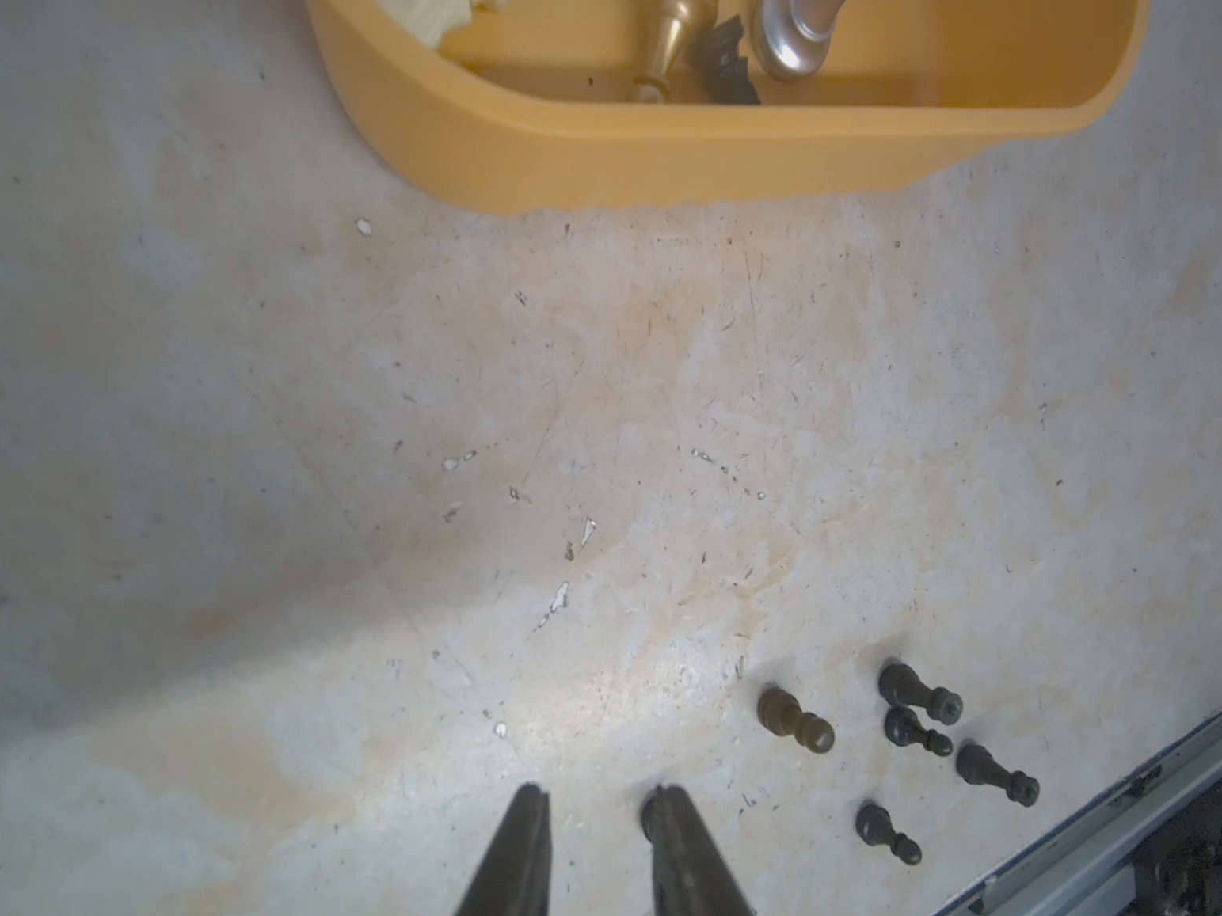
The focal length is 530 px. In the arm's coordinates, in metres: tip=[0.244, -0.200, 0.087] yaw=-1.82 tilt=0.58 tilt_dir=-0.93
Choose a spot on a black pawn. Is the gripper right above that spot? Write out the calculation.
Black pawn: at (877, 833)
Going straight down, the gripper lands at: (489, 663)
Gap right in the image ~ 0.159 m
Gap up in the image ~ -0.084 m
Image right, in the arm's axes = (cos(yaw), sin(yaw)) = (cos(-1.82), sin(-1.82)) = (-0.247, -0.969)
Image up, in the arm's axes = (-sin(yaw), cos(yaw)) = (0.969, -0.247)
Move = gap right * image right + gap up * image up = 0.159 * (-0.247, -0.969) + (-0.084) * (0.969, -0.247) = (-0.121, -0.133) m
Target = tip + move = (0.244, -0.200) + (-0.121, -0.133) = (0.123, -0.333) m
Length of the move = sqrt((-0.121)**2 + (-0.133)**2) = 0.180 m
Lined up (within 0.02 m)? 0.180 >= 0.02, so no
